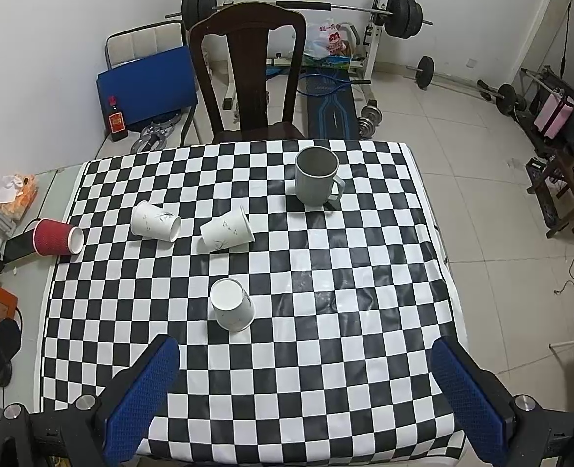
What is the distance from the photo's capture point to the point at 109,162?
0.73 metres

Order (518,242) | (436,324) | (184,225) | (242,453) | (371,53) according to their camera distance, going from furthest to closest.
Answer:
(371,53)
(518,242)
(184,225)
(436,324)
(242,453)

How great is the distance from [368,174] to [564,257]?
1.85m

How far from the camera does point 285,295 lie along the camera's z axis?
547 millimetres

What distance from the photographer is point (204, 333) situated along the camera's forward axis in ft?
1.67

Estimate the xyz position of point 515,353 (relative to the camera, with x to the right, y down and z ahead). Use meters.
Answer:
(1.155, 0.594, 1.125)

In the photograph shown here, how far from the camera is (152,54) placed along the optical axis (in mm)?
1136

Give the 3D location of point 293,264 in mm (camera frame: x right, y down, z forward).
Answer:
(12, 60, 577)

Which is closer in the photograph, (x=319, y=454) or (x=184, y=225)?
(x=319, y=454)

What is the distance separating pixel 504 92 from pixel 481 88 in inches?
9.58

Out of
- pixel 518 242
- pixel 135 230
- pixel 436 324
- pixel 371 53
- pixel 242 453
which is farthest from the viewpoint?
pixel 371 53

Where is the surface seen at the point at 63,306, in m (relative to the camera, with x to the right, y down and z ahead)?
(-0.499, 0.152, 0.521)

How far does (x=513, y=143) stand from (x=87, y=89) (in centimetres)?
294.3

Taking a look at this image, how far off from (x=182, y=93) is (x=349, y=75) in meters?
1.31

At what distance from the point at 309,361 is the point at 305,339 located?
39 millimetres

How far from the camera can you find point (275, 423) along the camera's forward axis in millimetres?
430

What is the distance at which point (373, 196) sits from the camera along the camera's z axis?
2.171 ft

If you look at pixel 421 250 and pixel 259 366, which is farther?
pixel 421 250

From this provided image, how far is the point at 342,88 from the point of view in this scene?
1.81 m

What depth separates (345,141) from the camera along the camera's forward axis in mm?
751

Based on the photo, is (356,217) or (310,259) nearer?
(310,259)

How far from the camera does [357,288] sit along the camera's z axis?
55.3 cm

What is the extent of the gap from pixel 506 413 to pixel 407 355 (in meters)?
0.48
